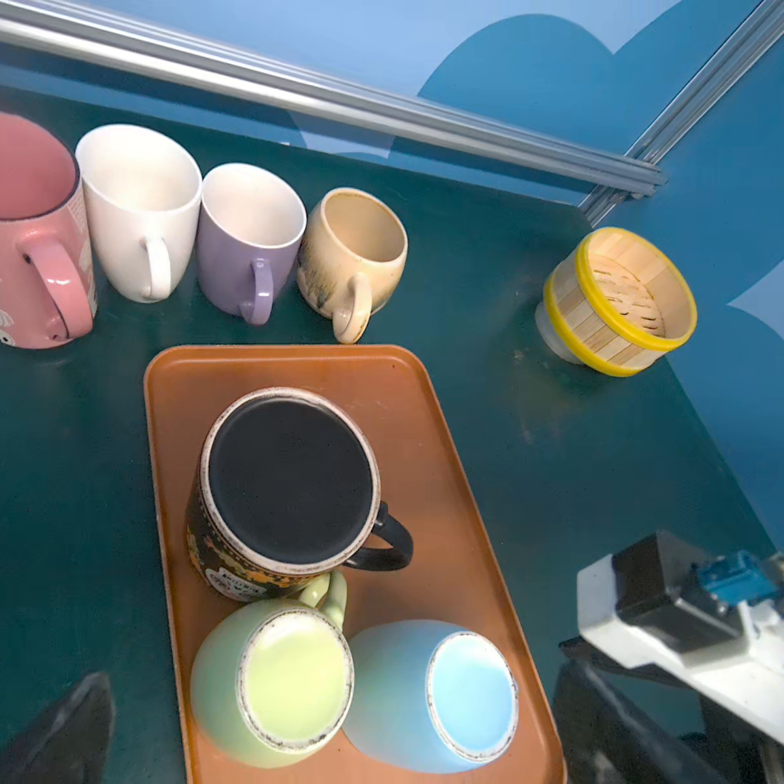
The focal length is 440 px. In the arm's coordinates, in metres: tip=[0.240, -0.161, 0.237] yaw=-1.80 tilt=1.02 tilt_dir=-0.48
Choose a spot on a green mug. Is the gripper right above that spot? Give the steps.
Green mug: pixel (277, 686)
Going straight down, the gripper lands at: (226, 678)
Offset right in the image ~ 0.021 m
Offset up in the image ~ -0.003 m
Image right, in the arm's axes = (cos(yaw), sin(yaw)) = (cos(-1.80), sin(-1.80)) = (-0.227, -0.974)
Image up, in the arm's axes = (-sin(yaw), cos(yaw)) = (0.974, -0.227)
Move = offset right * image right + offset up * image up = 0.021 * (-0.227, -0.974) + (-0.003) * (0.974, -0.227) = (-0.008, -0.020) m
New position = tip + move = (0.240, -0.161) + (-0.008, -0.020) = (0.232, -0.181) m
Length of the move = sqrt((-0.008)**2 + (-0.020)**2) = 0.022 m
Lined up (within 0.02 m)? 0.022 >= 0.02, so no
